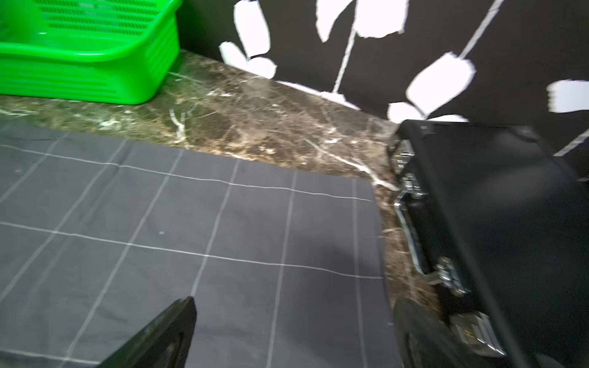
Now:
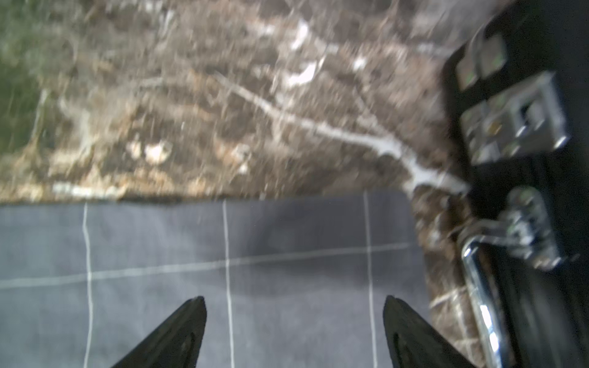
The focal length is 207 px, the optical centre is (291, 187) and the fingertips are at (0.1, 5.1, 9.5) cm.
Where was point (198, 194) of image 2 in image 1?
[284, 167]
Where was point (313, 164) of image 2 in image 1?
[333, 168]
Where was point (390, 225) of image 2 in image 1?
[364, 192]
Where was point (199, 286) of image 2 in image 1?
[279, 195]
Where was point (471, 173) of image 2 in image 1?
[400, 185]
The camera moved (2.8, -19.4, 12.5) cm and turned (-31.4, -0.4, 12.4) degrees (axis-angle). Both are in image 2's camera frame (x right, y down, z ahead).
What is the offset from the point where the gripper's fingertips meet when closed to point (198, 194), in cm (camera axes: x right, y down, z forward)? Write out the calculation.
Match in image 1: (284, 167)
Lens distortion: small
Corrected for the turn = (284, 167) rotated by (31.4, 0.4, -12.4) degrees = (264, 35)
Shift in y = 35 - 194 = -159 px
Pixels from centre = 35 - 187 = -152 px
Depth = (focal length · move down - pixels from centre · move ahead) / shift = (207 · (-19.4) - (-152) · 12.5) / (-159) = (-4015.8 - (-1900)) / (-159) = -2115.8 / (-159) = 13.3 cm
Right of the camera = (x - centre x) · depth / focal length = (198 - 291) · 13.3 / 207 = -6.0 cm
Down from the camera = (y - centre y) · depth / focal length = (194 - 187) · 13.3 / 207 = 0.4 cm
From the fingertips = (right, down, depth) - fingertips = (-6.0, 0.4, 13.3) - (0.1, 5.1, 9.5) = (-6.1, -4.7, 3.8) cm
Between the fingers? no
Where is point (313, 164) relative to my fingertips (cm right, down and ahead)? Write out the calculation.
Match in image 1: (333, 168)
Lens distortion: small
Corrected for the turn = (333, 168) rotated by (31.4, 0.4, -12.4) degrees = (324, 21)
Shift in y = 21 - 164 = -143 px
Pixels from centre = 21 - 187 = -166 px
Depth = (focal length · move down - pixels from centre · move ahead) / shift = (207 · (-19.4) - (-166) · 12.5) / (-143) = (-4015.8 - (-2075)) / (-143) = -1940.8 / (-143) = 13.6 cm
Right of the camera = (x - centre x) · depth / focal length = (313 - 291) · 13.6 / 207 = 1.4 cm
Down from the camera = (y - centre y) · depth / focal length = (164 - 187) · 13.6 / 207 = -1.5 cm
From the fingertips = (right, down, depth) - fingertips = (1.4, -1.5, 13.6) - (0.1, 5.1, 9.5) = (1.3, -6.6, 4.1) cm
Between the fingers? no
